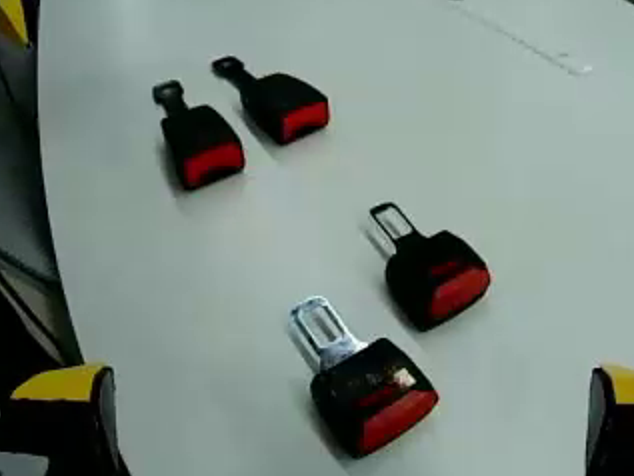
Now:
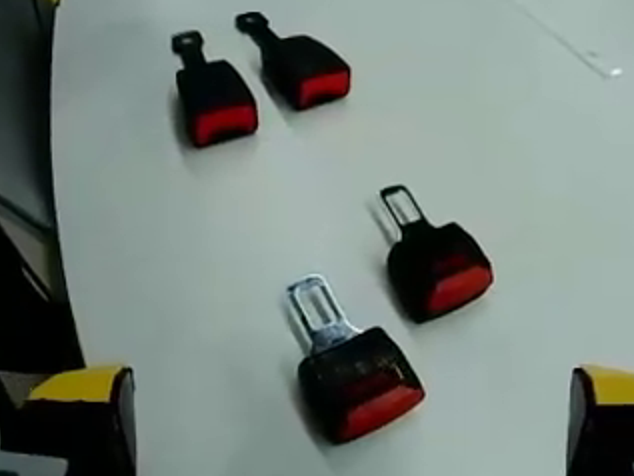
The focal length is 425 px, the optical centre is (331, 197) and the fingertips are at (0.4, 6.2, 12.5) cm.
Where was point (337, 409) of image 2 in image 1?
[353, 422]
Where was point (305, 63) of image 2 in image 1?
[283, 99]
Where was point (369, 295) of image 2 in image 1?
[370, 308]
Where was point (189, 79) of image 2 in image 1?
[173, 126]
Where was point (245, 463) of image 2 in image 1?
out of view
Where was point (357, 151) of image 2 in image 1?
[343, 175]
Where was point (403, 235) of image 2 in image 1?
[397, 248]
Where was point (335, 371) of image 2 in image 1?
[347, 385]
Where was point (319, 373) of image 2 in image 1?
[331, 389]
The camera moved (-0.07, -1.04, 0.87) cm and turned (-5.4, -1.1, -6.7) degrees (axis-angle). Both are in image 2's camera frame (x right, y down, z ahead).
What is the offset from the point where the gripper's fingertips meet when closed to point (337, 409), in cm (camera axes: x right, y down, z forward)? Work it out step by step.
In image 1: (353, 422)
Lens distortion: significant, but it mostly cancels in the depth
Without the rotation = (353, 422) rotated by (5.4, 1.1, 6.7) degrees = (337, 375)
Disparity in y = 375 − 409 = -34 px
Pixels from centre = 375 − 197 = 178 px
Depth = (focal length × move down − pixels from centre × move ahead) ÷ disparity = (425 × (-1.04) − 178 × 0.87) ÷ (-34) = (-442 − 154.86) ÷ (-34) = -596.86 ÷ (-34) = 17.6 cm
Right of the camera ≈ 0.3 cm
Down from the camera ≈ 9.7 cm
Offset = (right, down, depth) − fingertips = (0.3, 9.7, 17.6) − (0.4, 6.2, 12.5) = (-0.1, 3.5, 5.1) cm
Between the fingers? no
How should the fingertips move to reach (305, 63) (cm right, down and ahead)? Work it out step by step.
In image 1: (283, 99)
Lens distortion: too large to triangulate
Estimated depth ≈ 32.2 cm
Right of the camera ≈ -2.1 cm
Down from the camera ≈ -10.5 cm
Offset = (right, down, depth) − fingertips = (-2.1, -10.5, 32.2) − (0.4, 6.2, 12.5) = (-2.5, -16.7, 19.7) cm
Between the fingers? no
